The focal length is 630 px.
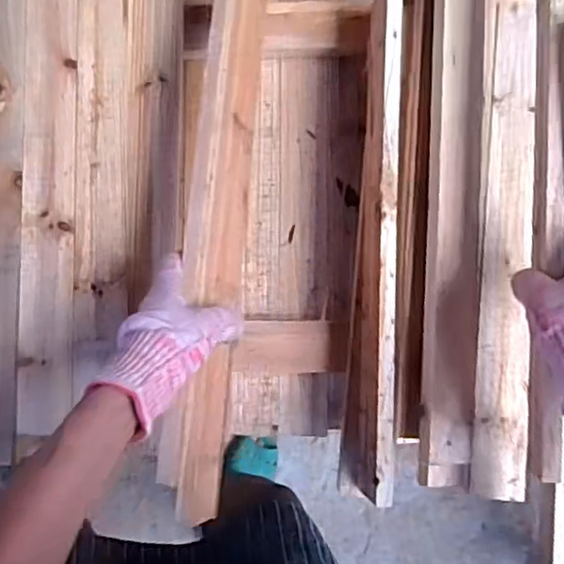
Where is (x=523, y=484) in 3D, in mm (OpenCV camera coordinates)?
(225, 190, 628)

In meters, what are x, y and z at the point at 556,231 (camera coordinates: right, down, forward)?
(0.219, -0.041, 0.537)

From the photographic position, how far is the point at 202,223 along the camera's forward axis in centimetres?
53.2

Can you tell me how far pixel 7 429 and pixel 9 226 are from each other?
195mm

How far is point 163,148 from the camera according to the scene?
63.8cm

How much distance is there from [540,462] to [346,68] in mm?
427

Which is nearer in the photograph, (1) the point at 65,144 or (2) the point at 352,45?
(1) the point at 65,144

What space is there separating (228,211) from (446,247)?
209 millimetres

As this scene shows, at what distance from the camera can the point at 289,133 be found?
0.689m

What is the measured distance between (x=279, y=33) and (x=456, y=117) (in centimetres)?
20.6

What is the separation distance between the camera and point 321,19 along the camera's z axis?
668 mm

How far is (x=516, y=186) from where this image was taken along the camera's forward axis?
0.654 meters

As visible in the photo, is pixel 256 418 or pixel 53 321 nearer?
pixel 53 321

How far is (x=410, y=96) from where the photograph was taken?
2.139 feet

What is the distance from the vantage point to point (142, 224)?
621 millimetres

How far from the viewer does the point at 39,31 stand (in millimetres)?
610

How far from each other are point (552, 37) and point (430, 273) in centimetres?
22.5

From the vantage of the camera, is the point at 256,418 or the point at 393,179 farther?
the point at 256,418

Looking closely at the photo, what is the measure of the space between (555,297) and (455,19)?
0.290 meters

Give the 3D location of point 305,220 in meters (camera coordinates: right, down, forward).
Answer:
(0.023, -0.066, 0.684)

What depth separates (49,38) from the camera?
0.611 meters
